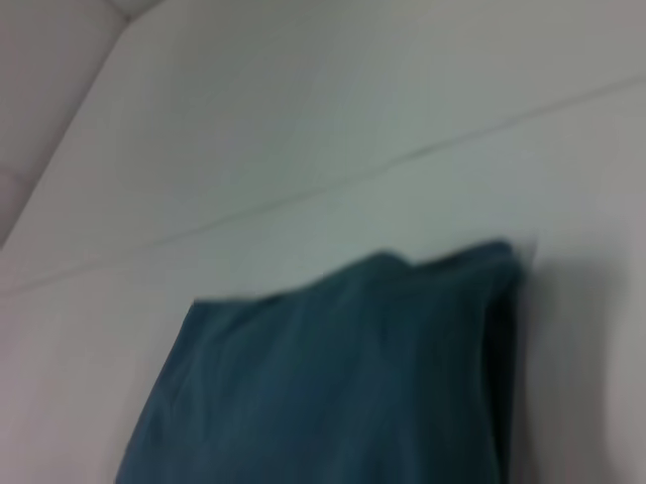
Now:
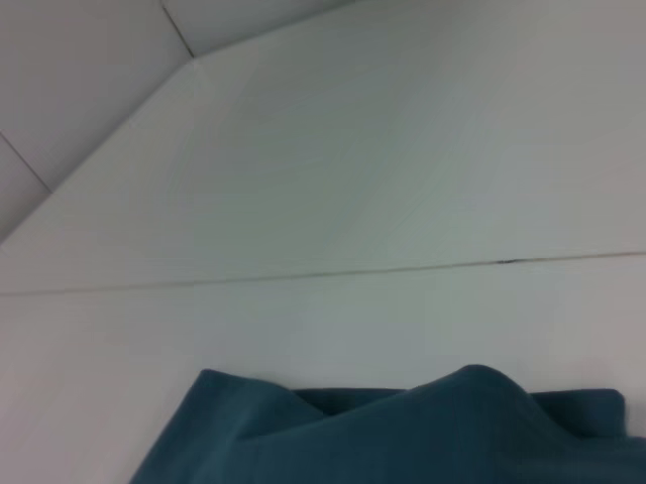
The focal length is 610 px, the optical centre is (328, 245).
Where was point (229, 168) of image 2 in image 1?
[181, 127]
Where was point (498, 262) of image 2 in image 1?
[411, 154]
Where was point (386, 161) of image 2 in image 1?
[312, 85]
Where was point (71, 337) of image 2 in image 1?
[79, 313]
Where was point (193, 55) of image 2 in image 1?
[128, 19]
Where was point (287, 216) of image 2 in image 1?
[236, 159]
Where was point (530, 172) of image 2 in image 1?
[431, 64]
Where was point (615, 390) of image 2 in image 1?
[502, 237]
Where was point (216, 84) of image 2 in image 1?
[155, 45]
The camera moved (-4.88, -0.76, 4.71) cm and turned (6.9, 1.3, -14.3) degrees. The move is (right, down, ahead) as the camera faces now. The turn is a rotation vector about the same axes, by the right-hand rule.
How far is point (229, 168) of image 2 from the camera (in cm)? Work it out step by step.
Match in image 1: (181, 127)
Lens distortion: small
Without the rotation = (181, 127) rotated by (-6.9, -1.3, 14.3) degrees = (194, 167)
Parallax in x = 194 - 229 = -35 px
Pixels from centre = 194 - 328 = -134 px
Depth = (focal length * move right - pixels from centre * move ahead) / parallax = (610 * (-4.88) - (-134) * 4.71) / (-35) = (-2976.8 - (-631.14)) / (-35) = -2345.66 / (-35) = 67.0 cm
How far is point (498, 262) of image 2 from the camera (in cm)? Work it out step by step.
Match in image 1: (411, 154)
Lens distortion: small
Without the rotation = (411, 154) rotated by (-6.9, -1.3, 14.3) degrees = (407, 249)
Parallax in x = 407 - 498 = -91 px
Pixels from centre = 407 - 328 = 79 px
Depth = (focal length * move right - pixels from centre * move ahead) / parallax = (610 * (-4.88) - 79 * 4.71) / (-91) = (-2976.8 - 372.09) / (-91) = -3348.89 / (-91) = 36.8 cm
